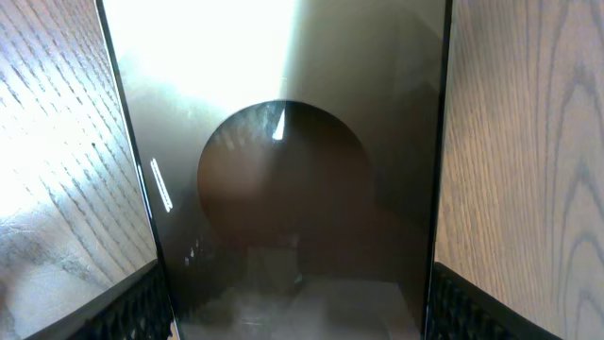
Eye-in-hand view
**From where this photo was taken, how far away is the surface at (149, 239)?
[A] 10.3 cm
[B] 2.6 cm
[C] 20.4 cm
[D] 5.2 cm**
C

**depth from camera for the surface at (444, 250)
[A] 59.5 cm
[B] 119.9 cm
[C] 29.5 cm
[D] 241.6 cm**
C

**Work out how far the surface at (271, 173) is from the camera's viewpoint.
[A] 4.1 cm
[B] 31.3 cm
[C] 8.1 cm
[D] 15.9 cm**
C

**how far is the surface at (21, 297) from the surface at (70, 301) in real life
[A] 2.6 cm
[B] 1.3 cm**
A

